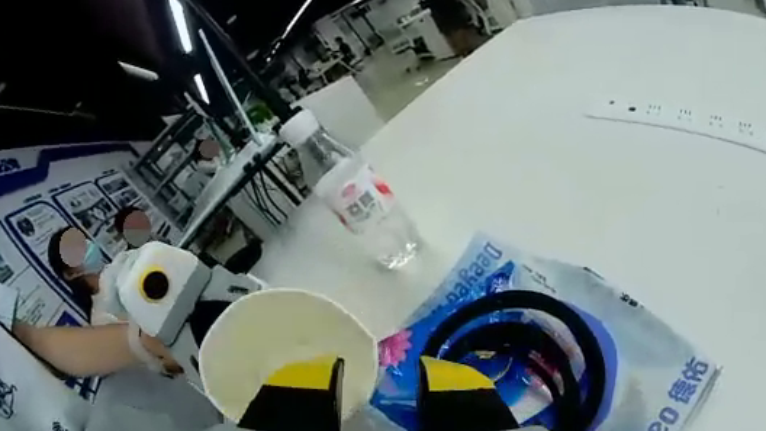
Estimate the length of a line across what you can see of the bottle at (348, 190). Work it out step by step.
Real size ~ 4.7 cm
Opposite edges: (330, 207), (370, 170)
Size in the image = sqrt((370 - 330)**2 + (207 - 170)**2) = 54 px
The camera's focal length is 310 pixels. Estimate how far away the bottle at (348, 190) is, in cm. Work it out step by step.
Distance = focal length * real size / size in the image = 310 * 4.7 / 54 = 27.0 cm
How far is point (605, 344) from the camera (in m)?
0.133
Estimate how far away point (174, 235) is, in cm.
329.3
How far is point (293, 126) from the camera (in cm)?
23.5
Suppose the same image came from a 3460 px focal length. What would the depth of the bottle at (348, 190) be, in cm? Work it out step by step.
Distance = focal length * real size / size in the image = 3460 * 4.7 / 54 = 301.1 cm
